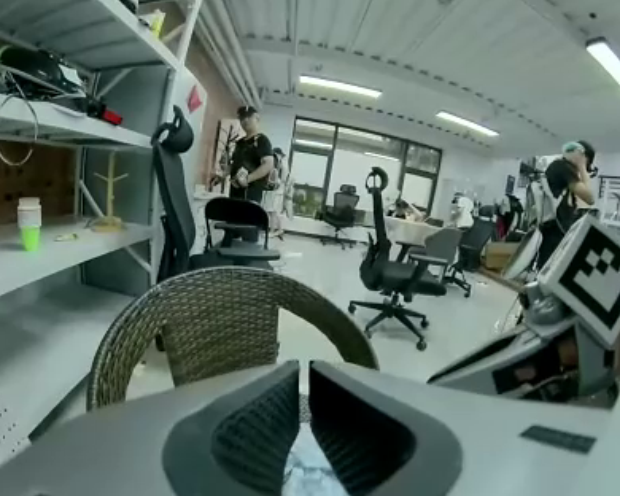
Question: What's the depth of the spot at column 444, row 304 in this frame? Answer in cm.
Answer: The camera is 234.2 centimetres from the spot at column 444, row 304.

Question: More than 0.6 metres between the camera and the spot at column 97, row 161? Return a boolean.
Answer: true

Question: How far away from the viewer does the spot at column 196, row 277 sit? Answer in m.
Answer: Approximately 0.473 metres.

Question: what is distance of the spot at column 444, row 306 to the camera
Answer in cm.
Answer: Approximately 229.4 centimetres.

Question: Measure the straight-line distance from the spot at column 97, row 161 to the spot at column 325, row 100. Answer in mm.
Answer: They're about 4377 millimetres apart.

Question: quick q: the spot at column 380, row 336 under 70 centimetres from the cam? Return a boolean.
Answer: false

